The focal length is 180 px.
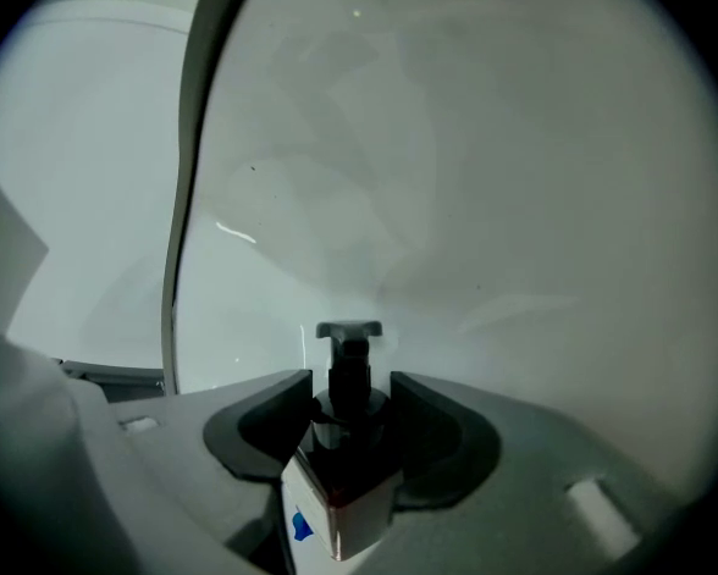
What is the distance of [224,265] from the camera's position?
131 mm

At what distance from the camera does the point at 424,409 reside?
0.075 meters

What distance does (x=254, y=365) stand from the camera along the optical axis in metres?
0.139

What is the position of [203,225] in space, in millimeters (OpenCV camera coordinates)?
(-128, -50, 118)

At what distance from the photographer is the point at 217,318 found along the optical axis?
0.134 metres

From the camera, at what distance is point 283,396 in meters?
0.079

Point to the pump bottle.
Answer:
[335,503]

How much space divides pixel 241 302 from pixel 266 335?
36 mm

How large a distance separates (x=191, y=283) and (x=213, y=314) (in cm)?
3.3

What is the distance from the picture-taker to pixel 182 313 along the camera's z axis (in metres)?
0.122

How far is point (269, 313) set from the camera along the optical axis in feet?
0.447

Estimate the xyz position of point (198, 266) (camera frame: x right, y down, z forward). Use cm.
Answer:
(-13.6, -1.6, 12.4)

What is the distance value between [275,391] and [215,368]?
0.110 metres

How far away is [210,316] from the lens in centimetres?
13.2
